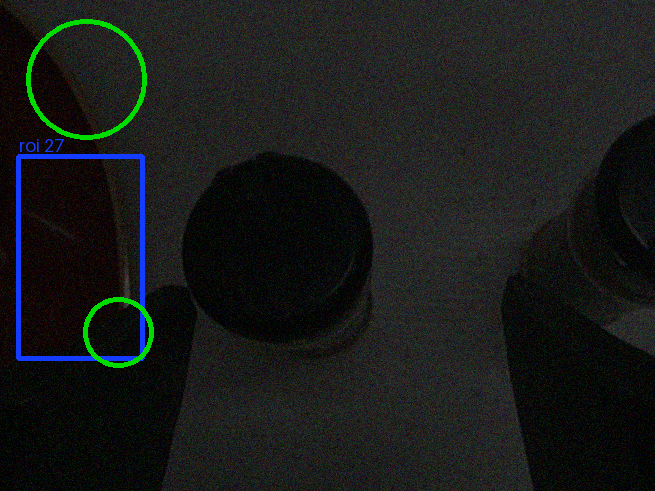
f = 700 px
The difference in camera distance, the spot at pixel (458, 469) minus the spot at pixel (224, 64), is -37mm.
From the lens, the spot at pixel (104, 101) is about 275mm away.
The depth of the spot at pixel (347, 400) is 244mm.
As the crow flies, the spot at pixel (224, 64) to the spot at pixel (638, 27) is 163mm.
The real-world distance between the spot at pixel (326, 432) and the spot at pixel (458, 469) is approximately 46mm.
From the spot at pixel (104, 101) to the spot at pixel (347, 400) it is 149mm.
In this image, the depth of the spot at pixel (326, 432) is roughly 242mm.
